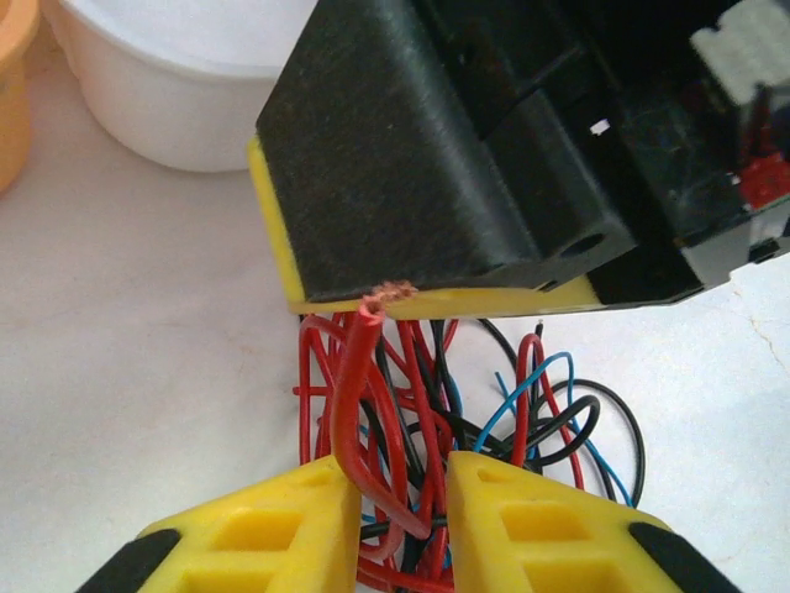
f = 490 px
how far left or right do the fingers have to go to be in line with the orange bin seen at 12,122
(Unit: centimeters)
11.7 centimeters left.

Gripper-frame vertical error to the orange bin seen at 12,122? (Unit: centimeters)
The gripper should go 5.6 centimeters up.

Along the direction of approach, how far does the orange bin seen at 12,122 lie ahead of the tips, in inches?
I'd say 3.2 inches.

